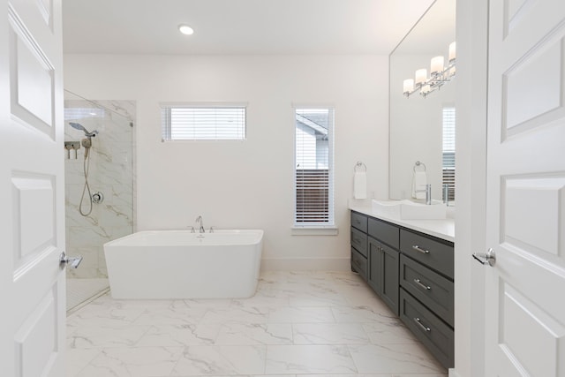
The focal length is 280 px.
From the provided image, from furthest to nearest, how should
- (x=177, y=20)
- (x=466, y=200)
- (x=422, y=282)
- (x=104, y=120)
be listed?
(x=104, y=120), (x=177, y=20), (x=422, y=282), (x=466, y=200)

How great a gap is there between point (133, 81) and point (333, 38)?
2463 mm

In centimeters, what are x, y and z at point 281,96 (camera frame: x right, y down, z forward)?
(-2, -115, 346)

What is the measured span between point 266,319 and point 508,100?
211cm

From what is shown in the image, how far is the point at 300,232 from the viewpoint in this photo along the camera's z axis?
11.5ft

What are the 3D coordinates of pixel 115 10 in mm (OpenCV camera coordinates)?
(-1580, -1685, 2609)

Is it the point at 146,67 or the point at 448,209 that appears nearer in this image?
the point at 448,209

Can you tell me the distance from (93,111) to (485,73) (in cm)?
376

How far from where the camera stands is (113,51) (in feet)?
11.0

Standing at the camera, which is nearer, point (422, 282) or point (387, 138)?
point (422, 282)

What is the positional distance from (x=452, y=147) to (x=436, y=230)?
93 cm

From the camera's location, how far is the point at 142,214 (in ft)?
11.4

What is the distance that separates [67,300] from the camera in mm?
2531

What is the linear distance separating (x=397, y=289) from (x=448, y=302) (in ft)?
2.13

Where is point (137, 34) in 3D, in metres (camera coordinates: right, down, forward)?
(-1.58, -1.67, 3.01)

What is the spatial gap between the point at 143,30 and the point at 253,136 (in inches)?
63.2

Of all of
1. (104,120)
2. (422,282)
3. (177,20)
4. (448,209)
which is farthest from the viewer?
(104,120)

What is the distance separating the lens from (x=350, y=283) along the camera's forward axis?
3055 millimetres

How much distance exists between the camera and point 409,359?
5.72 feet

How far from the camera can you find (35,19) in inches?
30.7

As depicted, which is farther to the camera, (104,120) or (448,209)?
(104,120)

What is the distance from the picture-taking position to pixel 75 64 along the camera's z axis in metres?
3.38

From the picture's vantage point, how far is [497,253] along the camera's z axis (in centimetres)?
91
